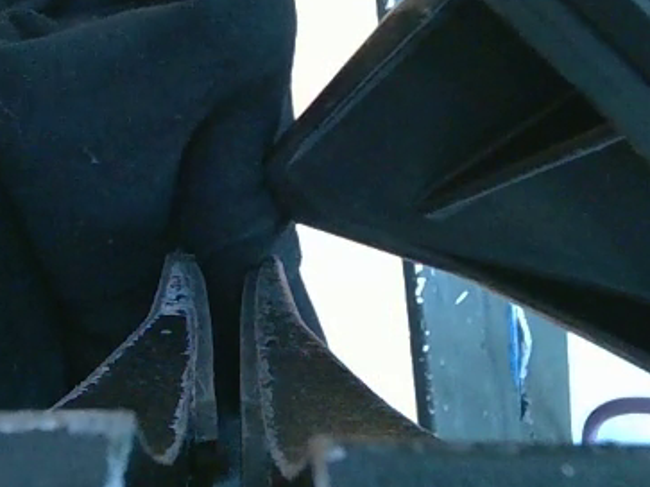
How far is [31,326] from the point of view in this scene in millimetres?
139

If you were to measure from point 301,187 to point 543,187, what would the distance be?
44mm

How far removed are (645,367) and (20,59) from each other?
0.337 feet

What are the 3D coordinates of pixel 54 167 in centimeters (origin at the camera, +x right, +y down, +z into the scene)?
(-4.6, -1.3, 12.7)

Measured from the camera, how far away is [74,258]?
13.5cm

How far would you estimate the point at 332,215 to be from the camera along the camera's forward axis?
136mm

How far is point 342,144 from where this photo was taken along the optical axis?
4.80 inches

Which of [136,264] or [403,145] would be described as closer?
[403,145]

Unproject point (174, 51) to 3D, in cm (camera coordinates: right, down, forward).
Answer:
(-2.5, -3.2, 12.5)

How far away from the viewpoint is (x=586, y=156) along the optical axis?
100mm

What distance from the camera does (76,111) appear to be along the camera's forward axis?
0.12 metres

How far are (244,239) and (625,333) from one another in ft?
0.21

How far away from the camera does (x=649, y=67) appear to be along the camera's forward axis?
0.242 feet

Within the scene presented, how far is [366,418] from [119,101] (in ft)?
0.24

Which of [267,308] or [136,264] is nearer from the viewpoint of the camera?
[267,308]

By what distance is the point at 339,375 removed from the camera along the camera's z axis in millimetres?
93

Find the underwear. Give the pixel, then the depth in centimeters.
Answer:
[36, 156], 12.5 centimeters

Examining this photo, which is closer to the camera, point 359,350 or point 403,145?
point 403,145
